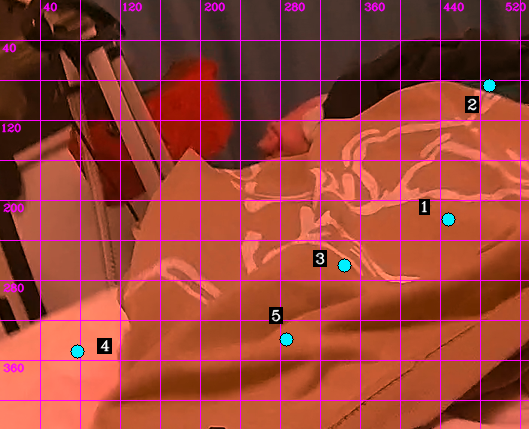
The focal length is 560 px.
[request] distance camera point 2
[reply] Around 117.4 cm
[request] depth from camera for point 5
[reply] Around 23.1 cm
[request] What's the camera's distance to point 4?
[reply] Around 40.6 cm
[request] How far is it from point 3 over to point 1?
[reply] Around 5.7 cm
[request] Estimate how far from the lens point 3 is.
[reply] Around 25.8 cm
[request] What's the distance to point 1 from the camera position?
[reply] Around 26.5 cm
